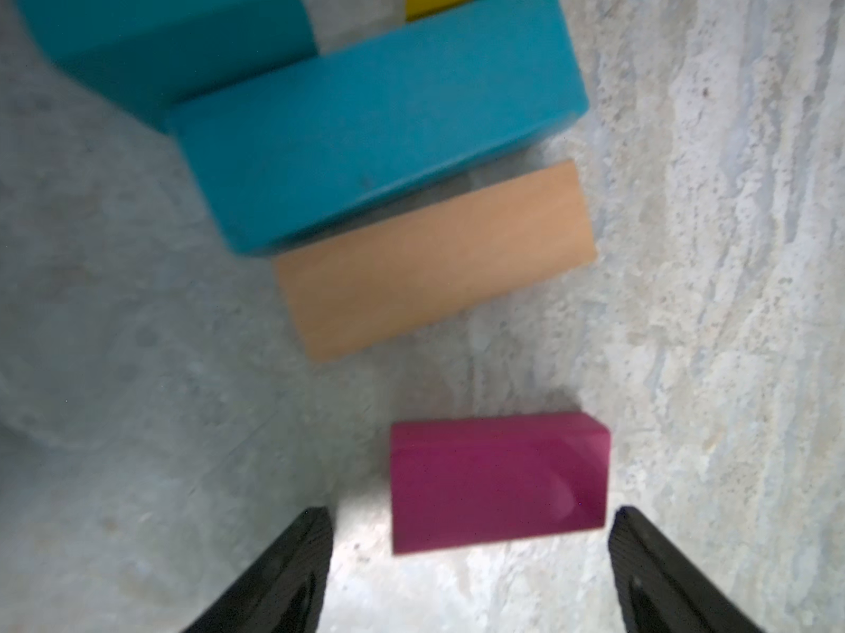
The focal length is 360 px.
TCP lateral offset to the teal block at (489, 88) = 0.005 m right
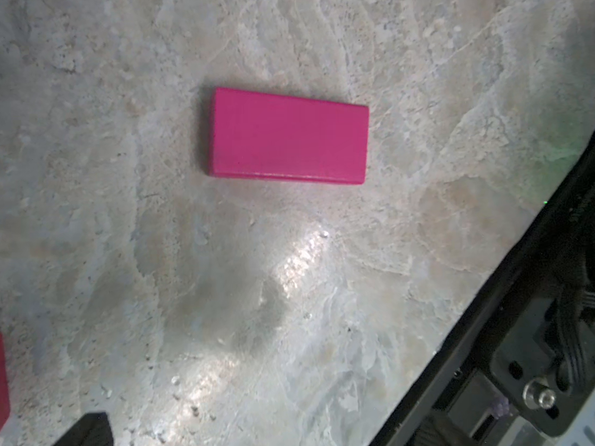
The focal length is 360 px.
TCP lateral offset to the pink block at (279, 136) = 0.007 m right
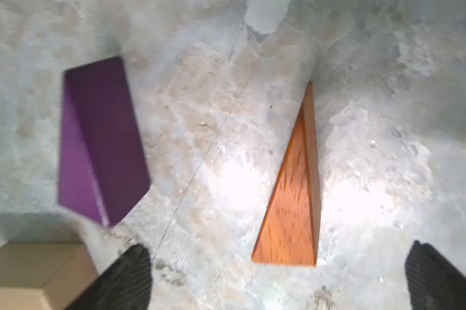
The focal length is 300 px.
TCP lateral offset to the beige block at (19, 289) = 0.123 m left
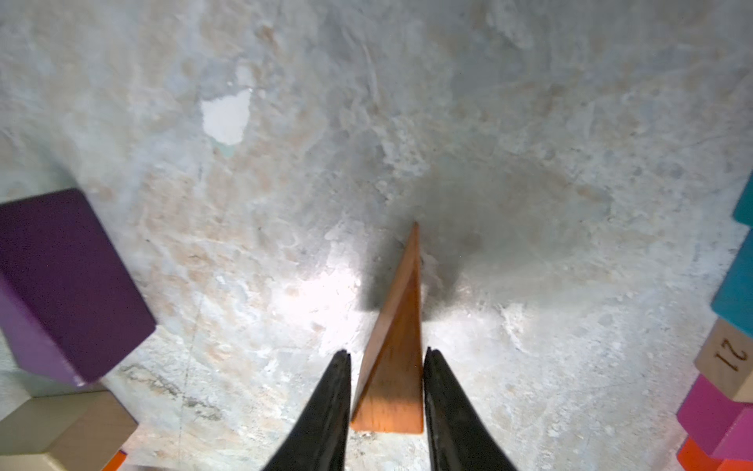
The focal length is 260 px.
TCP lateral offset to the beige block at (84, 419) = 0.144 m left
